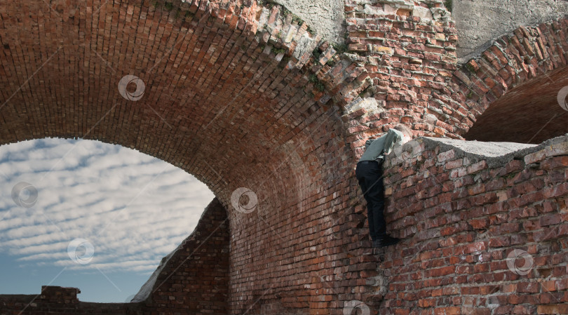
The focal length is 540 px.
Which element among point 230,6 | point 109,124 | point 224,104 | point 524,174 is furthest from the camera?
point 109,124

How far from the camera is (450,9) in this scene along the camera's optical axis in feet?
22.1

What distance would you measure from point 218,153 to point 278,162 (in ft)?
4.99

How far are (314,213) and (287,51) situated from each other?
2053 mm

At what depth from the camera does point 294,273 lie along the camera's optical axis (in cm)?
712

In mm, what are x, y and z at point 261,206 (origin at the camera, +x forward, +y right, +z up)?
(8641, -355, -789)

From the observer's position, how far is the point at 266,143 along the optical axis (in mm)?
7492

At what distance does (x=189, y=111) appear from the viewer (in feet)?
25.3

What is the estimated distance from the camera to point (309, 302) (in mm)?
6625

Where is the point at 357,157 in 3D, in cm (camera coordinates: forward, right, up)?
(582, 79, 0)

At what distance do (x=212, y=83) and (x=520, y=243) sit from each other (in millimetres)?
4224

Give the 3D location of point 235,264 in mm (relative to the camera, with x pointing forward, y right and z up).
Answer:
(9945, -888, -1984)

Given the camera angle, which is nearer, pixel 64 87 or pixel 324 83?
pixel 324 83

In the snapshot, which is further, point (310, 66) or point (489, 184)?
point (310, 66)

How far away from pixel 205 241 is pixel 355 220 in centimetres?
558

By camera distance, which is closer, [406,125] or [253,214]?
[406,125]

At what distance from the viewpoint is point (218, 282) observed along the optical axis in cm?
1040

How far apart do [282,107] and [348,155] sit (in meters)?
1.17

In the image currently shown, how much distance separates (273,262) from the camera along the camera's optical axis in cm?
789

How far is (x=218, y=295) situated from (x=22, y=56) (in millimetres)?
5786

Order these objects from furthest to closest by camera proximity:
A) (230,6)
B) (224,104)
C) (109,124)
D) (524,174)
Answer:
(109,124), (224,104), (230,6), (524,174)

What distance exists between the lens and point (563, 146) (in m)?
3.60

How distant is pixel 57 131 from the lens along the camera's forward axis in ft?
29.0
